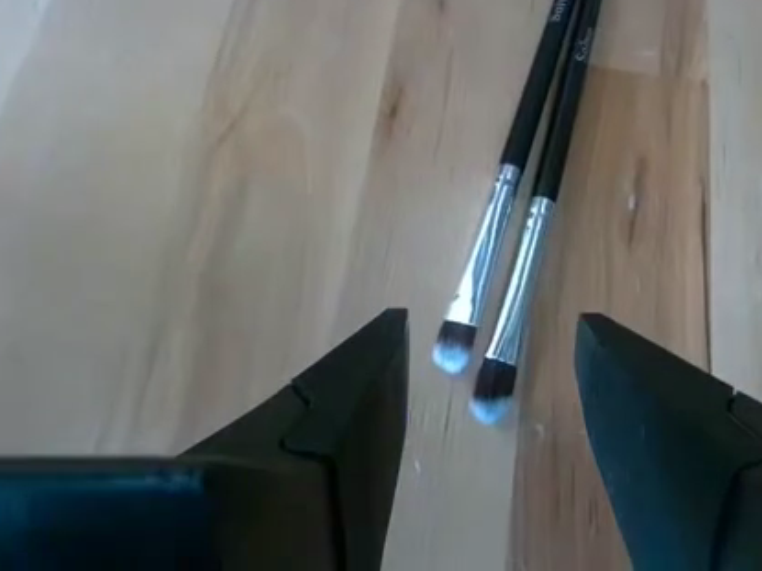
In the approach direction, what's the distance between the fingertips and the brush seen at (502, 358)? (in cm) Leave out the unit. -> 1.8
